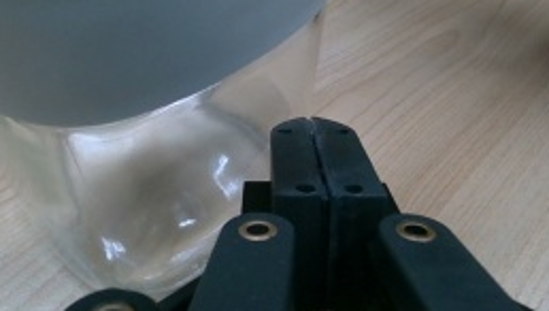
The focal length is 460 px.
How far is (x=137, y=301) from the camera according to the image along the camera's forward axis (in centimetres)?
6.1

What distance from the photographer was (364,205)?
0.08 metres

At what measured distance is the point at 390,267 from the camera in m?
0.07

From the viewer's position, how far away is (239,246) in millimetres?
71

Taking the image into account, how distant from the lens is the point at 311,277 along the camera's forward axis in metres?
0.09

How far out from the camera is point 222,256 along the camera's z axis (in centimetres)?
6.8

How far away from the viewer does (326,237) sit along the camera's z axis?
0.09 meters
